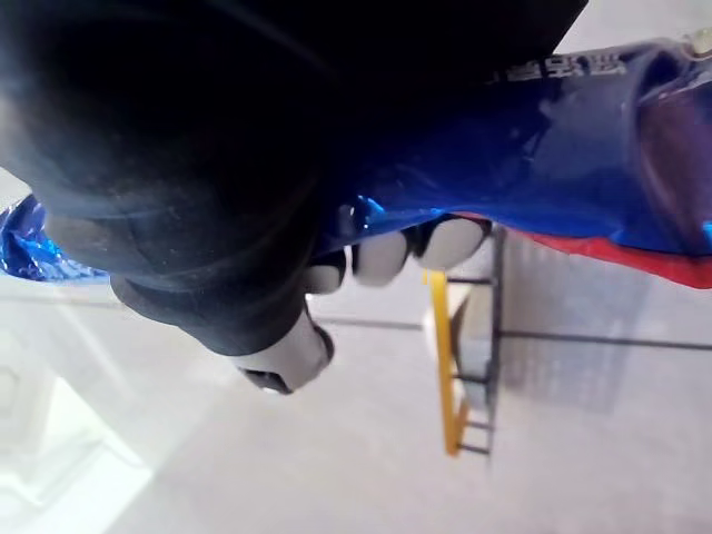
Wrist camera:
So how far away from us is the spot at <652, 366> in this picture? Roughly 39.5 centimeters.
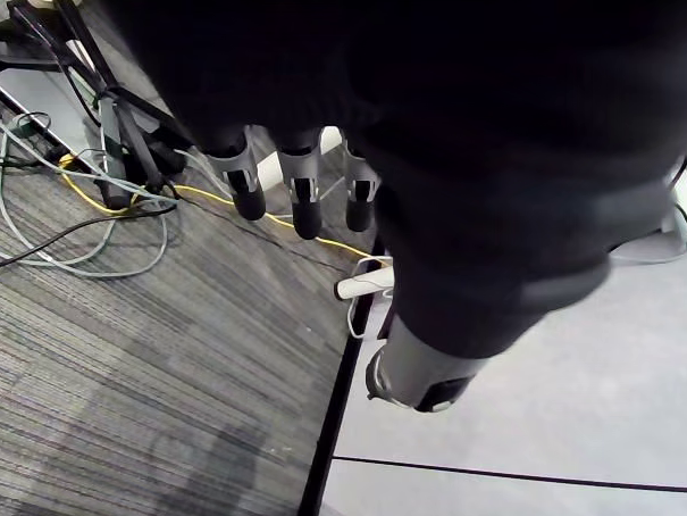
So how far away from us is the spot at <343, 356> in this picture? Roughly 91.6 centimeters.
